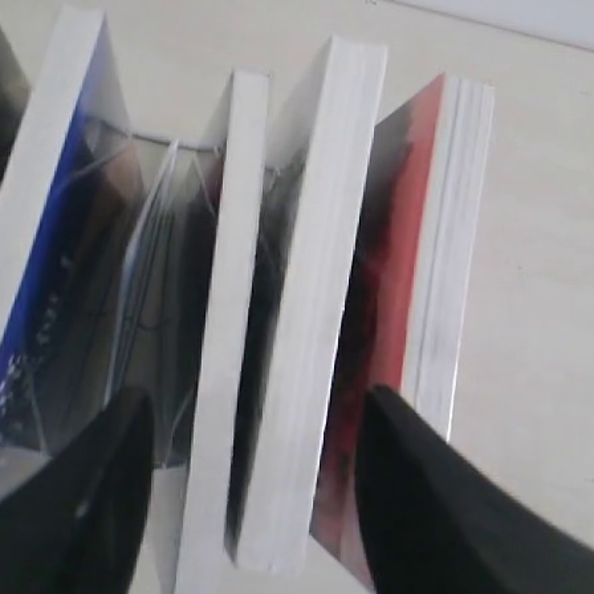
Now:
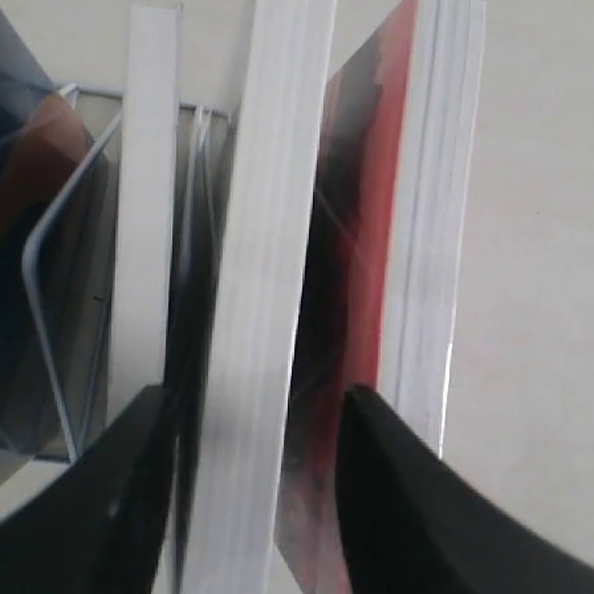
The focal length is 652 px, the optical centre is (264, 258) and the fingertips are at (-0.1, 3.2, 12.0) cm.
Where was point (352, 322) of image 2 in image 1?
[379, 340]
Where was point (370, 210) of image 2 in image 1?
[398, 241]
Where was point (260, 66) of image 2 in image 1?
[324, 129]
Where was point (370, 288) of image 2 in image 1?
[396, 310]
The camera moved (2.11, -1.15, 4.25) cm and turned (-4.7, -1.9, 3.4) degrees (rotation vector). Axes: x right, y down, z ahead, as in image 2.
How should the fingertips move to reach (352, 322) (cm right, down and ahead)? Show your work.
Same point in image 1: (379, 340)
Lens distortion: small
Corrected for the turn = (379, 340) rotated by (4.7, 1.9, -3.4) degrees = (404, 279)
Shift in x = 404 - 352 = 52 px
Pixels from centre = 404 - 264 = 140 px
Depth = (focal length * move right - pixels from centre * move ahead) / shift = (652 * 2.11 - 140 * 4.25) / 52 = (1375.72 - 595) / 52 = 780.72 / 52 = 15.0 cm
Right of the camera = (x - centre x) * depth / focal length = (352 - 264) * 15.0 / 652 = 2.0 cm
Down from the camera = (y - centre y) * depth / focal length = (322 - 258) * 15.0 / 652 = 1.5 cm
Offset = (right, down, depth) - fingertips = (2.0, 1.5, 15.0) - (-0.1, 3.2, 12.0) = (2.1, -1.7, 3.0) cm
Between the fingers? no
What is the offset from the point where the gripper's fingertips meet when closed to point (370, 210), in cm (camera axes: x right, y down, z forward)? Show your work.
Same point in image 1: (398, 241)
Lens distortion: small
Corrected for the turn = (398, 241) rotated by (4.7, 1.9, -3.4) degrees = (419, 178)
Shift in x = 419 - 370 = 49 px
Pixels from centre = 419 - 264 = 155 px
Depth = (focal length * move right - pixels from centre * move ahead) / shift = (652 * 2.11 - 155 * 4.25) / 49 = (1375.72 - 658.75) / 49 = 716.97 / 49 = 14.6 cm
Right of the camera = (x - centre x) * depth / focal length = (370 - 264) * 14.6 / 652 = 2.4 cm
Down from the camera = (y - centre y) * depth / focal length = (210 - 258) * 14.6 / 652 = -1.1 cm
Offset = (right, down, depth) - fingertips = (2.4, -1.1, 14.6) - (-0.1, 3.2, 12.0) = (2.5, -4.3, 2.6) cm
Between the fingers? no
